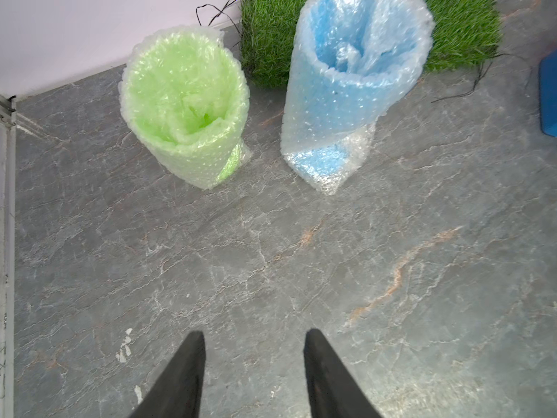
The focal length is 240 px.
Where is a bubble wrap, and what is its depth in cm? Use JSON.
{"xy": [184, 90], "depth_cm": 20.0}
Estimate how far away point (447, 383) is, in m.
0.253
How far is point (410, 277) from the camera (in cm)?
28.2
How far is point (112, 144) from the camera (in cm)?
38.0
